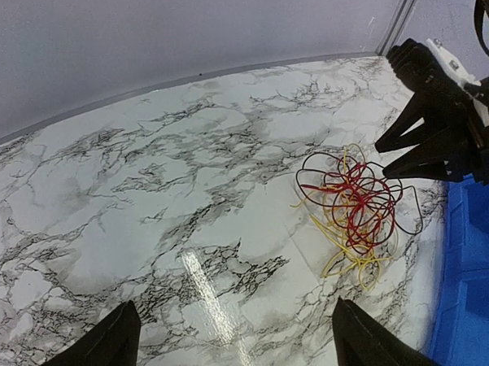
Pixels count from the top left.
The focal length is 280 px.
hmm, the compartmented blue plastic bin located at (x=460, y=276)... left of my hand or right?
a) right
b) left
a
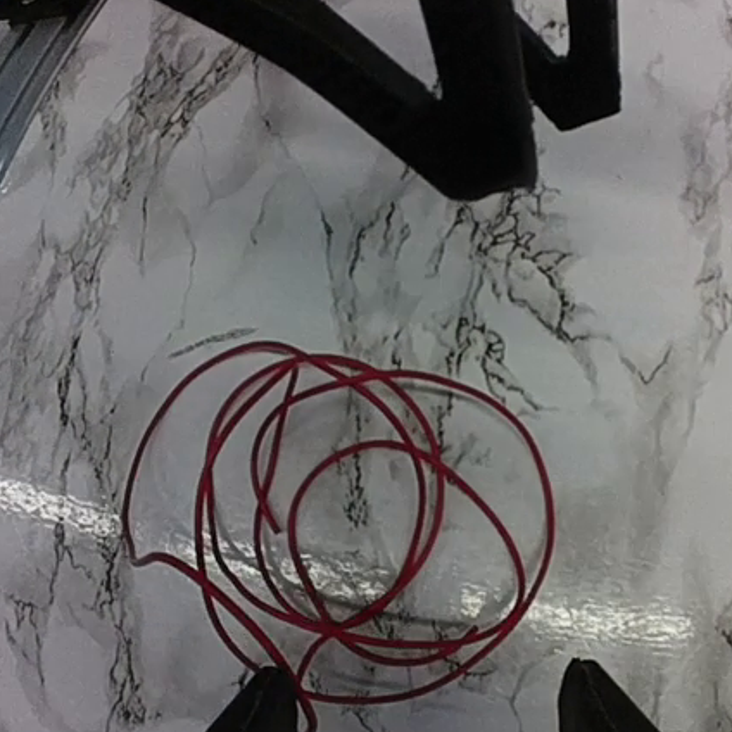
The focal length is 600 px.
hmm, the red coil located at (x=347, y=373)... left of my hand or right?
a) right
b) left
b
